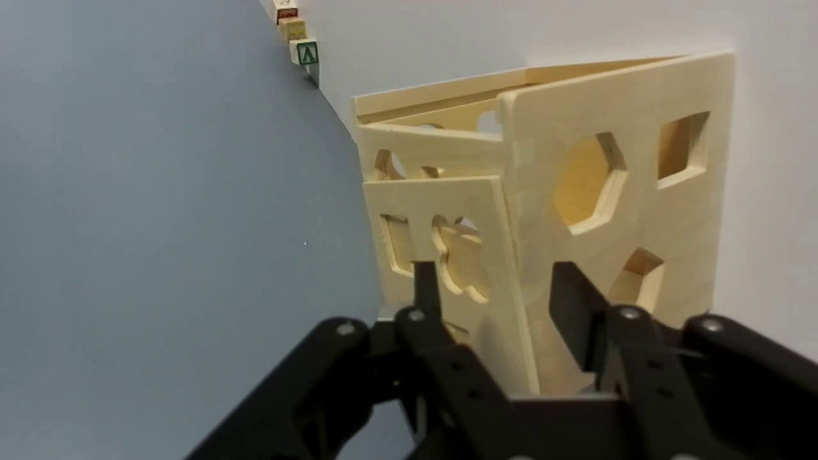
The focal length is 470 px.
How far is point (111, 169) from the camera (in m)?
0.556
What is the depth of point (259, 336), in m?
0.458
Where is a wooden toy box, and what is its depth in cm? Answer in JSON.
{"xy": [592, 219], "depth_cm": 20.7}
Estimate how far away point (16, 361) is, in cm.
40.7
